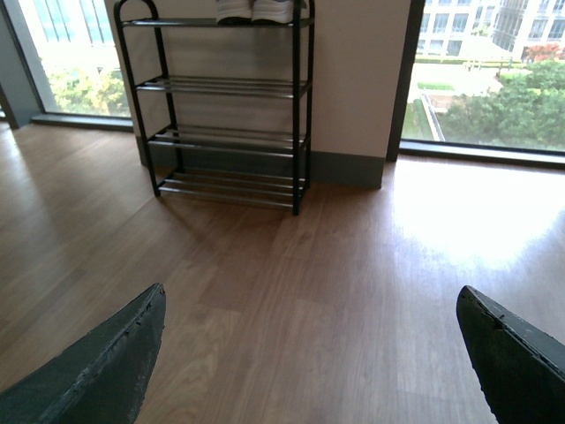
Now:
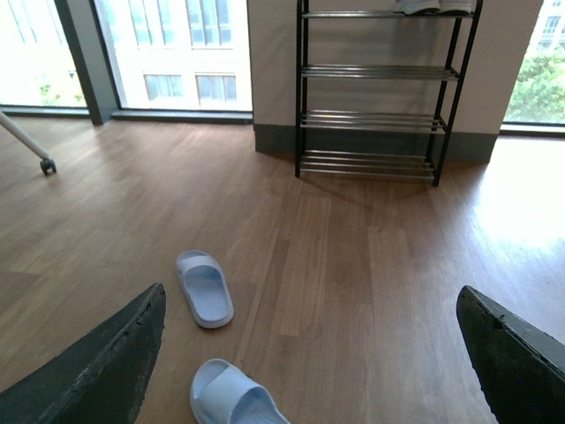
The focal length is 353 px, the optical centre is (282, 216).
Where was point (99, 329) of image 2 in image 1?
on the gripper
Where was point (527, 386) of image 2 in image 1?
on the gripper
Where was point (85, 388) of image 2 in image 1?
on the gripper
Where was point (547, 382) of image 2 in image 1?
on the gripper
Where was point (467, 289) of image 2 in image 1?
on the gripper
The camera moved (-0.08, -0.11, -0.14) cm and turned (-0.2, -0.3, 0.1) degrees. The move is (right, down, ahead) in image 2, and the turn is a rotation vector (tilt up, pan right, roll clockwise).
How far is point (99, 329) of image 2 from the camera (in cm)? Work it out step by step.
In image 1: it moves with the camera, so can't triangulate
Estimated depth: about 7.7 cm
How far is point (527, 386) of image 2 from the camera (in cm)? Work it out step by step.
In image 1: it moves with the camera, so can't triangulate
Estimated depth: about 7.5 cm
